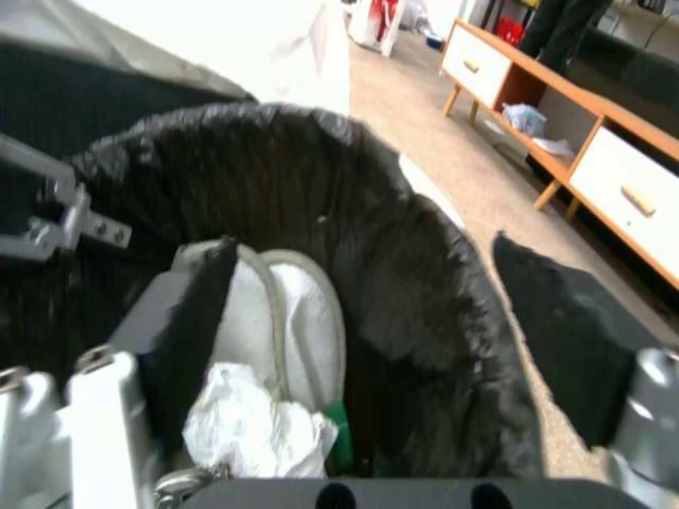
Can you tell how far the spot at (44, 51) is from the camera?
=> Approx. 34.4cm.
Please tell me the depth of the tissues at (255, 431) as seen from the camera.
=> Approx. 24.8cm.
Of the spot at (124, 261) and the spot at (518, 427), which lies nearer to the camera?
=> The spot at (518, 427).
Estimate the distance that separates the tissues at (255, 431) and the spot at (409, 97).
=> Approx. 198.0cm.
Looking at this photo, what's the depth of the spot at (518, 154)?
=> Approx. 201.3cm.
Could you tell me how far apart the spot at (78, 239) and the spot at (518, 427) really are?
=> Approx. 21.6cm.
